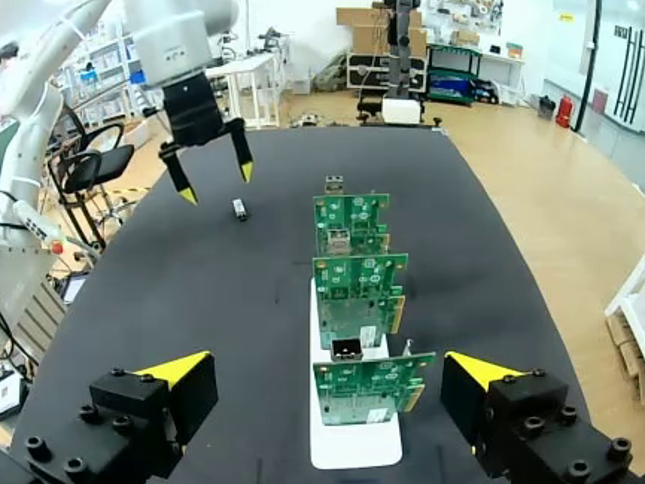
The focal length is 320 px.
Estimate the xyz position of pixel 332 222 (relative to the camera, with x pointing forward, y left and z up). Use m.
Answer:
(0.277, -0.009, 0.017)

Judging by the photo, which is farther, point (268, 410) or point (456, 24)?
point (456, 24)

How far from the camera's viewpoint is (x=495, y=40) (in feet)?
10.374

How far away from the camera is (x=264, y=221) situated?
0.491m

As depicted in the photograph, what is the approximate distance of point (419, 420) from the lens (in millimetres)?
245

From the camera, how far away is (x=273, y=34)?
303.3cm

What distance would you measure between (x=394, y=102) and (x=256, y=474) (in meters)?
2.599

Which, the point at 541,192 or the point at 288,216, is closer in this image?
the point at 288,216

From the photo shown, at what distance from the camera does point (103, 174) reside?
4.572ft

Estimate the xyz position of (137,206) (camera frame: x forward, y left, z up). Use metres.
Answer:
(0.565, 0.379, 0.074)

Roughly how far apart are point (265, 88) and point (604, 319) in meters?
2.898

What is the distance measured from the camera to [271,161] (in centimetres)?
64.7

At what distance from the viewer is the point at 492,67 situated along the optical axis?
341.2cm

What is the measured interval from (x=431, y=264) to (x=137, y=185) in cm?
253.7

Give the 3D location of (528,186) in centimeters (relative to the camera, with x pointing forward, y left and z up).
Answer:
(193.5, -149.8, 41.6)

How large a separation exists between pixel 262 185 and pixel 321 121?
2413 mm

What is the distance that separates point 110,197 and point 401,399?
2.693 meters

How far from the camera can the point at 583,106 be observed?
107.79 inches

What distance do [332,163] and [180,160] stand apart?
1.256ft

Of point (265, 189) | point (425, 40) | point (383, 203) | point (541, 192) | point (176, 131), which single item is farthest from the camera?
point (425, 40)

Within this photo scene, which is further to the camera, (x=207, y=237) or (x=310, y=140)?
(x=310, y=140)

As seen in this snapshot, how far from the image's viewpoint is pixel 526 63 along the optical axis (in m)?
3.240

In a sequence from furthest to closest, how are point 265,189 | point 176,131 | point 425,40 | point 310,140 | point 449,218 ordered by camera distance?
point 425,40 → point 310,140 → point 265,189 → point 449,218 → point 176,131
